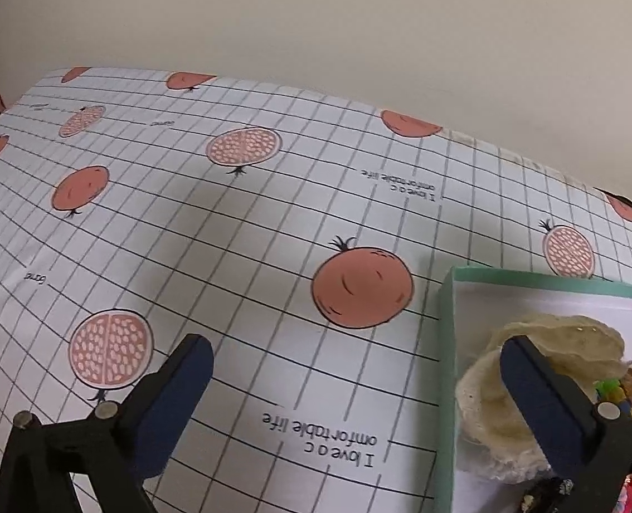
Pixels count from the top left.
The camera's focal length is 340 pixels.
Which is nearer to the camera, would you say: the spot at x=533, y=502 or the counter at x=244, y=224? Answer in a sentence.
Between the spot at x=533, y=502 and the counter at x=244, y=224, the one more in the foreground is the spot at x=533, y=502.
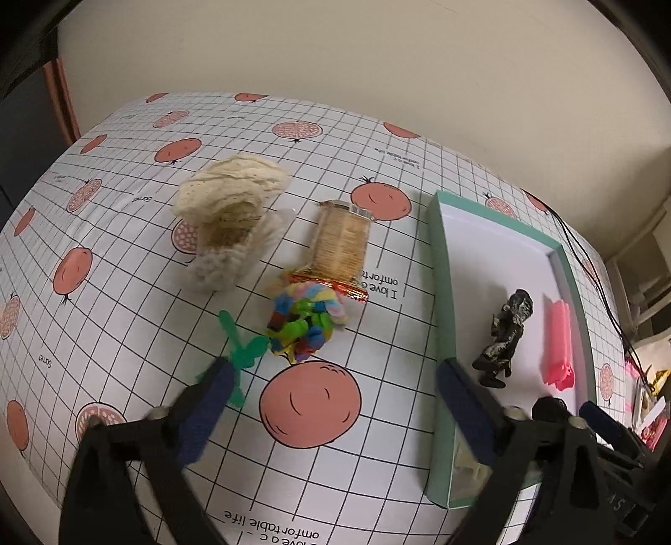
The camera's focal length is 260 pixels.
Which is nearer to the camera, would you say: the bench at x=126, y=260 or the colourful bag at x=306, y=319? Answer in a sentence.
Between the bench at x=126, y=260 and the colourful bag at x=306, y=319, the one more in the foreground is the colourful bag.
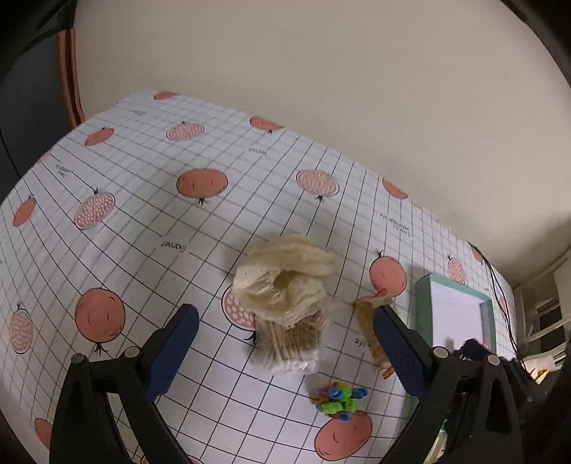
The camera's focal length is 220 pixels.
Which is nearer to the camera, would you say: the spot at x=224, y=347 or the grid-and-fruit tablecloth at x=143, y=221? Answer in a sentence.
Between the spot at x=224, y=347 and the grid-and-fruit tablecloth at x=143, y=221, the one more in the foreground is the spot at x=224, y=347.
